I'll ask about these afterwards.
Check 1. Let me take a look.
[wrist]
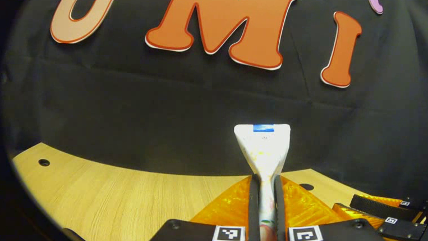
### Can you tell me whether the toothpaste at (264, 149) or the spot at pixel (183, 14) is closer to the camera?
The toothpaste at (264, 149)

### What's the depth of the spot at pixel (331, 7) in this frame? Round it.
0.41 m

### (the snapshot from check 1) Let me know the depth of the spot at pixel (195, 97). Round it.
0.47 m

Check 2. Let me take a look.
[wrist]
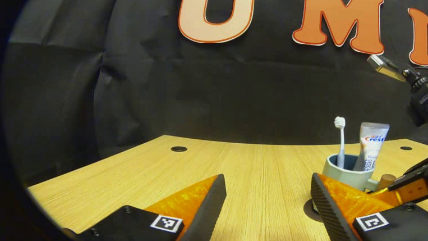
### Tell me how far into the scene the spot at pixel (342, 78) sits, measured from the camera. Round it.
0.48 m

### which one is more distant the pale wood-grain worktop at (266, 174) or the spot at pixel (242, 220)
The pale wood-grain worktop at (266, 174)

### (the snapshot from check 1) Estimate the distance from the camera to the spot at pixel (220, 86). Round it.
0.47 m

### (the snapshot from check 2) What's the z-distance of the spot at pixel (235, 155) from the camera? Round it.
0.59 m

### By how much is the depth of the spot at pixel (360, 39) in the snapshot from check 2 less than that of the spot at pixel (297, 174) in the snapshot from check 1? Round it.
0.24 m

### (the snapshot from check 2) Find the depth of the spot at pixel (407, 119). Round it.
0.43 m

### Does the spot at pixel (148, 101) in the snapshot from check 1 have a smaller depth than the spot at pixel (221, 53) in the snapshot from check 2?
Yes

